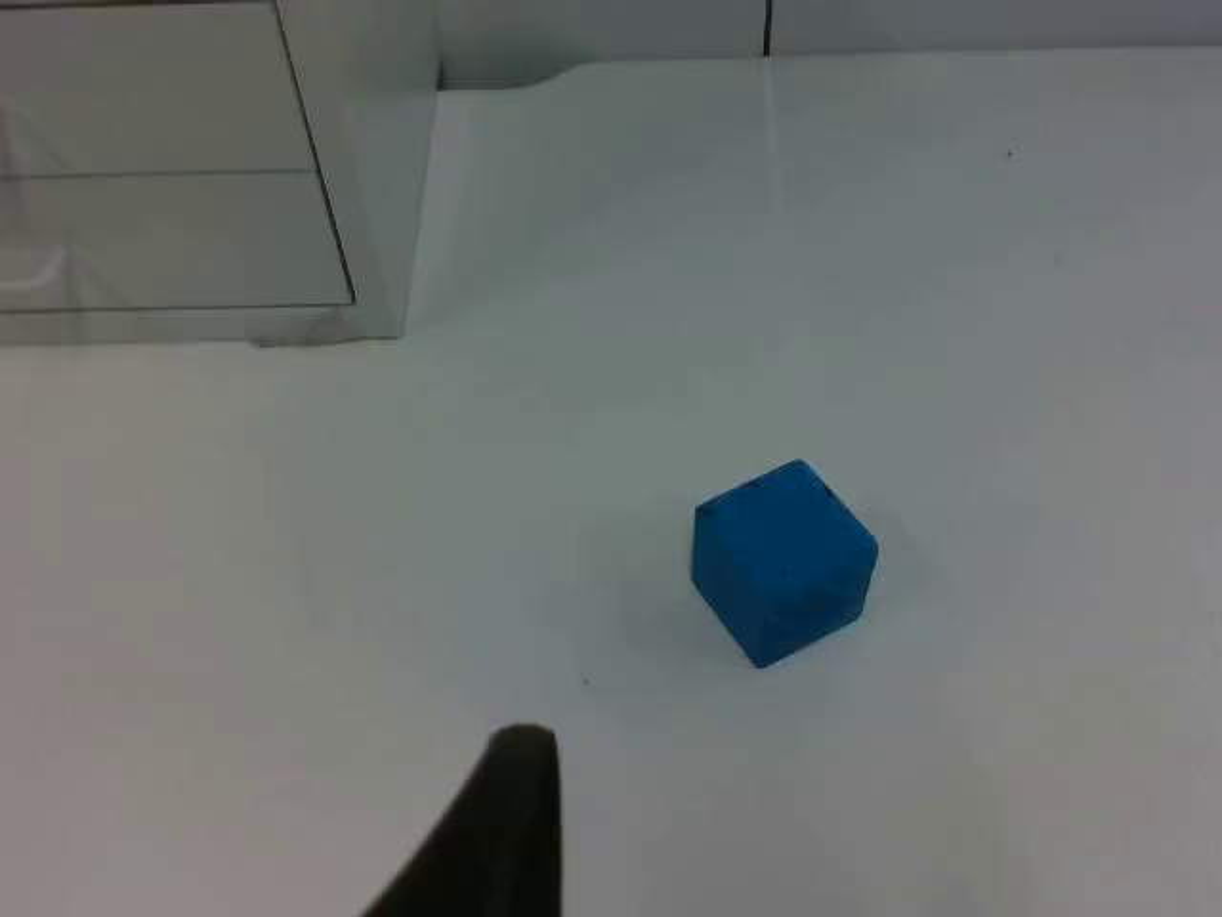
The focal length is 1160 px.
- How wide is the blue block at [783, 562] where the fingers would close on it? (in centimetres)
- Somewhere near 7 cm.
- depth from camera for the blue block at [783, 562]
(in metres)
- 0.41 m.
